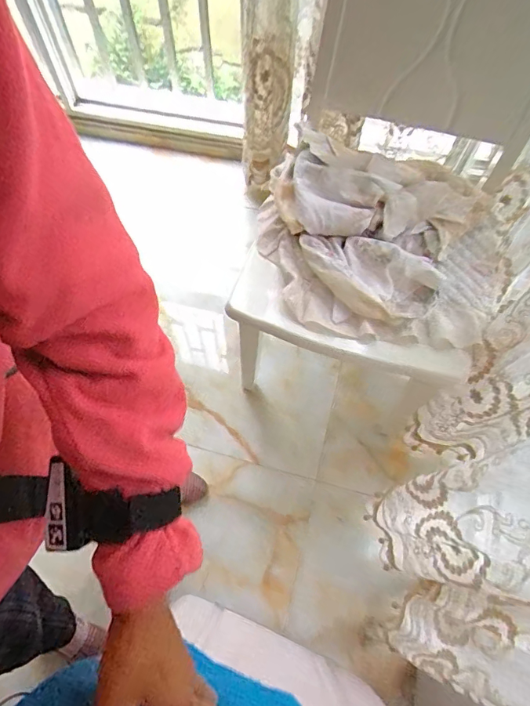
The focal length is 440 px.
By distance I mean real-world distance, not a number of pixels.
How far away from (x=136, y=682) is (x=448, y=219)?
2.810ft

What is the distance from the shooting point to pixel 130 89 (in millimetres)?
1749

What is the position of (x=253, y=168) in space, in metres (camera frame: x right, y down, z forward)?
(-0.041, -0.573, 1.420)

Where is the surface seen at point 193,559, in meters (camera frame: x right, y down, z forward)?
(-0.051, 0.145, 0.296)

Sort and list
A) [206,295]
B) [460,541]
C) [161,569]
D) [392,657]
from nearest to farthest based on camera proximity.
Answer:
[161,569] < [460,541] < [392,657] < [206,295]

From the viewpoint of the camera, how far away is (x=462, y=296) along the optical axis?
825mm

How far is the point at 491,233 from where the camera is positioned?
2.856 feet

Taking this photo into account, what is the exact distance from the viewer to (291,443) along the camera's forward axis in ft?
3.778

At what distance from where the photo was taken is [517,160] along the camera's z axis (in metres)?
0.907

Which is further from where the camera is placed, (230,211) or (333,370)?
(230,211)

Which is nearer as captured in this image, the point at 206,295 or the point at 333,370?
the point at 333,370

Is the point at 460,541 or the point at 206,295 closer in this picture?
the point at 460,541

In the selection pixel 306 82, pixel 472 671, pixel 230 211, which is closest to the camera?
pixel 472 671

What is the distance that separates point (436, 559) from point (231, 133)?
4.236 feet

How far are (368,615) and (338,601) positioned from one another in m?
0.068

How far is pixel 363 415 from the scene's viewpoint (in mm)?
1192

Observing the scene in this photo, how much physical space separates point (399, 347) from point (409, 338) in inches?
0.90

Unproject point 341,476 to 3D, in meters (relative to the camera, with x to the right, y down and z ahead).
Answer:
(0.190, 0.317, 1.118)

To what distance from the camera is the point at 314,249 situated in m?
0.813

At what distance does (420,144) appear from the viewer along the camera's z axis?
4.278 feet

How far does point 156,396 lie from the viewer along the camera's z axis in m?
0.279

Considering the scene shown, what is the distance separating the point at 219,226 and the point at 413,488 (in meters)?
1.168

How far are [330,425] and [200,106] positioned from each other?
1.177 meters
